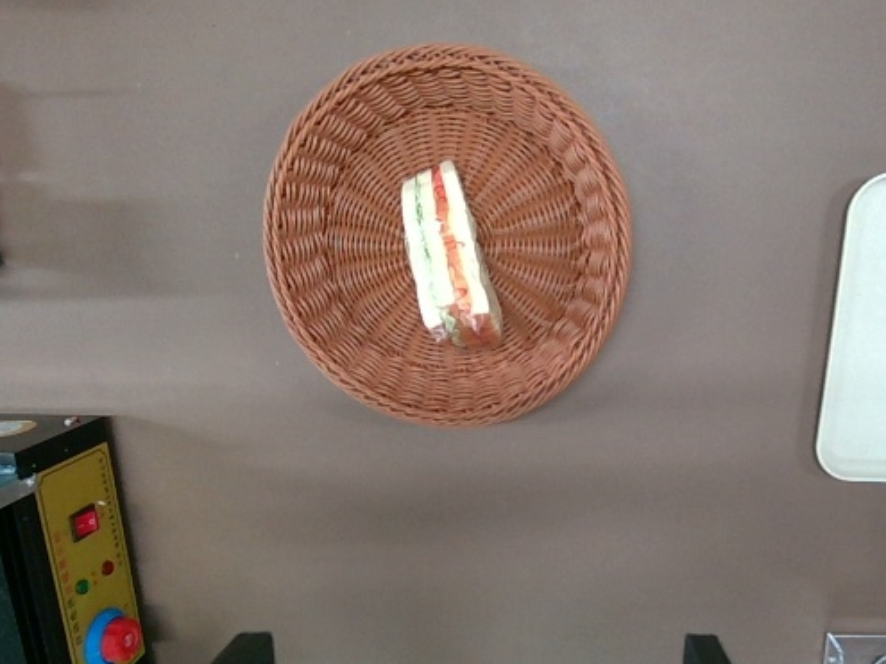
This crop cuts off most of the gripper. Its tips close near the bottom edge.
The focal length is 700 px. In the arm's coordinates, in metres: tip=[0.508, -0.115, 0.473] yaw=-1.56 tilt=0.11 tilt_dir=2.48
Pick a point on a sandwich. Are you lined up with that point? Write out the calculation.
Sandwich: pixel (451, 255)
Spot straight below the gripper: (553, 357)
Error right in the picture: about -0.071 m
Error up in the picture: about 0.086 m
Picture right, in the arm's axes = (cos(yaw), sin(yaw)) = (cos(-1.56), sin(-1.56)) = (0.011, -1.000)
Picture up, in the arm's axes = (-sin(yaw), cos(yaw)) = (1.000, 0.011)
Move = error right * picture right + error up * picture up = -0.071 * (0.011, -1.000) + 0.086 * (1.000, 0.011) = (0.085, 0.072) m
New position = tip + move = (0.508, -0.115) + (0.085, 0.072) = (0.593, -0.043) m
Length of the move = sqrt(0.085^2 + 0.072^2) = 0.111 m
Lined up (within 0.02 m)? 0.111 >= 0.02, so no
